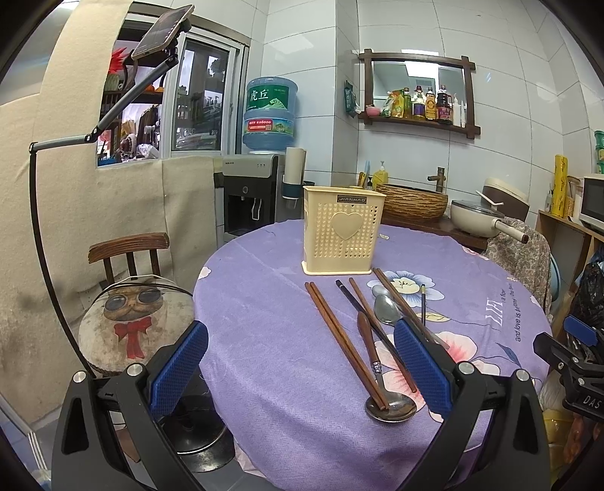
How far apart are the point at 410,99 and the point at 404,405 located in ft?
4.835

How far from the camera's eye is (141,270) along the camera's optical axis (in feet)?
2.722

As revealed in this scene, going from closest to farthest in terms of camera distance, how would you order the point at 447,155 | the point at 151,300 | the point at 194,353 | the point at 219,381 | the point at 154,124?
the point at 194,353, the point at 219,381, the point at 151,300, the point at 154,124, the point at 447,155

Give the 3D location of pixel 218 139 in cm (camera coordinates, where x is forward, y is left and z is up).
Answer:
(108.9, 45.3, 62.1)

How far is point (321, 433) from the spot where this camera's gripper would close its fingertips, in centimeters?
11.6

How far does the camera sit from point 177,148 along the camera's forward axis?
900mm

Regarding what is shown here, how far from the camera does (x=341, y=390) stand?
19.2 cm

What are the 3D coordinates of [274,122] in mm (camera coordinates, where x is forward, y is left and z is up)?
(948, 125, 615)

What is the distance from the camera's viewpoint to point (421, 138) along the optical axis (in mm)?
1145

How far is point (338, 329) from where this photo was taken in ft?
0.901

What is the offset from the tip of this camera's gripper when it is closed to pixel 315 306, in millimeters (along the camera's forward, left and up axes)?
(198, -20, -40)

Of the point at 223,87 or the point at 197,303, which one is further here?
the point at 223,87

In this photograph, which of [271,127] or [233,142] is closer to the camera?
[271,127]

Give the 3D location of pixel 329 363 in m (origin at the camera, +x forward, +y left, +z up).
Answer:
(0.227, -0.030, -0.116)

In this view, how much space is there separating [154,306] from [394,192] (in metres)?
1.001

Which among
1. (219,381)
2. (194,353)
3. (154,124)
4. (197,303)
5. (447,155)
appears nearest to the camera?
(194,353)

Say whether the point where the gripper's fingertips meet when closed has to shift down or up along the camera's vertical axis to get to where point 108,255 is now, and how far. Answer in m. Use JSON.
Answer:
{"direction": "up", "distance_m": 0.033}

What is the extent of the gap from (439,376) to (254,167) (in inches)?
41.16

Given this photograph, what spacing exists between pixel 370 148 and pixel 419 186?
1.288 ft

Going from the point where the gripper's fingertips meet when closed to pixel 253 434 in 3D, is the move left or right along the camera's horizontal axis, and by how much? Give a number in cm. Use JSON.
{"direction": "left", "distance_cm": 4.3}

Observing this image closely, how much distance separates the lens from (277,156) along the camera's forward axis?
0.949 m

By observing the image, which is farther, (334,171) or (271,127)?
(334,171)

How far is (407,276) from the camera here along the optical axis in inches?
17.10

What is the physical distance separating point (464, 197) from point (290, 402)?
56.77 inches

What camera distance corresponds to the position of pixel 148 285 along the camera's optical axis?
527mm

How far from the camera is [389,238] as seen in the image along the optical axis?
677 mm

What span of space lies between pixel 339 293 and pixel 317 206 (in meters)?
0.147
